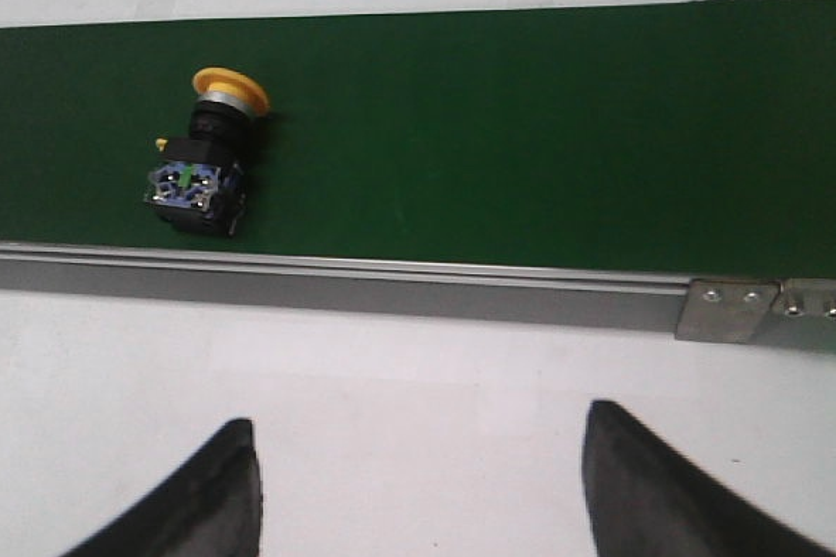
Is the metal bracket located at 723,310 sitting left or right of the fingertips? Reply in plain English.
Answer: Right, I think.
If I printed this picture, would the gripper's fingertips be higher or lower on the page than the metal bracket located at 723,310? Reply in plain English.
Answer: In the picture, the gripper's fingertips appear lower than the metal bracket located at 723,310.
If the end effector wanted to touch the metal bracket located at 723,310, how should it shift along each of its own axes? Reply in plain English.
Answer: Go 13.1 cm right, 5.2 cm down and 18.2 cm forward.
